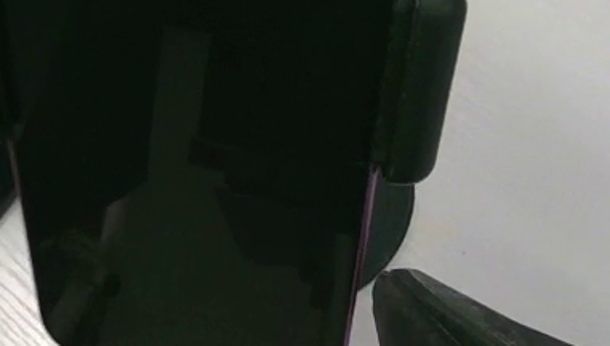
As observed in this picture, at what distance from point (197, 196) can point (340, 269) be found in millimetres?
31

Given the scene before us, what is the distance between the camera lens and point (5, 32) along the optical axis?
0.112 metres

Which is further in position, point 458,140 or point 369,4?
point 458,140

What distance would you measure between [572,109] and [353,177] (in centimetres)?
25.7

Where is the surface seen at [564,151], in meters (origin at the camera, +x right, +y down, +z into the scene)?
(0.119, -0.010, 0.348)

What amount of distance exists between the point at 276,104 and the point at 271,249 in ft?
0.097

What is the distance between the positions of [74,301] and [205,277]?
0.098ft

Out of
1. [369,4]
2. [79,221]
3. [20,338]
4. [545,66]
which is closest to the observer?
[369,4]

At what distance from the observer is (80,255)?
134 mm

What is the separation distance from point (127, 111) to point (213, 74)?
0.017 m

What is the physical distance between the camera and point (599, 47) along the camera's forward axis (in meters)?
0.358

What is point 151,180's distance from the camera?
12.5 cm

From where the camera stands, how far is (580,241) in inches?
13.36

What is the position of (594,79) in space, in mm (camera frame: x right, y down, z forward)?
(134, -44, 355)

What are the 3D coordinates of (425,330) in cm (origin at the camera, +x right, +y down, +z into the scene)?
(2.0, 2.8, 12.5)

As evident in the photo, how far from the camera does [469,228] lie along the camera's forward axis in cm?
34.0

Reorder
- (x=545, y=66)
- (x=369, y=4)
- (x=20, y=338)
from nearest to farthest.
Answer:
(x=369, y=4)
(x=20, y=338)
(x=545, y=66)

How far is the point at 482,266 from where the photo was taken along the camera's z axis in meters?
0.336

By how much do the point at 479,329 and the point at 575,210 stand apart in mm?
253

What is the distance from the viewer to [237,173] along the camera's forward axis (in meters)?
0.124

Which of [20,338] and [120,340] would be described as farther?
[20,338]

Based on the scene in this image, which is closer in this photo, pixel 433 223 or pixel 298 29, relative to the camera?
pixel 298 29

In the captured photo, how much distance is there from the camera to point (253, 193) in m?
0.126
